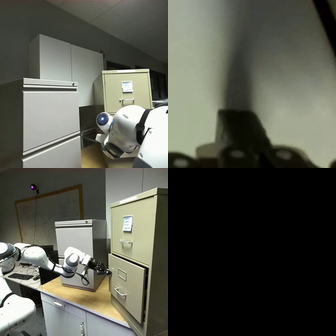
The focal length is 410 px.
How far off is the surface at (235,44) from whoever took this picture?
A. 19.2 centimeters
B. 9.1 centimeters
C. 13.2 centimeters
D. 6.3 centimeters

A

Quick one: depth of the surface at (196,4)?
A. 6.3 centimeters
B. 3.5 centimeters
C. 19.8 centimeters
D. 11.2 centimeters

C

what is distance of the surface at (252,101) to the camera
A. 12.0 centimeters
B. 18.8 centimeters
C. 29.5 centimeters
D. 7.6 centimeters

B

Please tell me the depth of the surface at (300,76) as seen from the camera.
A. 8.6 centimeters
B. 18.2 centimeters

B

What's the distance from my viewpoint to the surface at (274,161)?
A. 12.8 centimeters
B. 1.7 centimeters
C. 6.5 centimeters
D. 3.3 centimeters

A

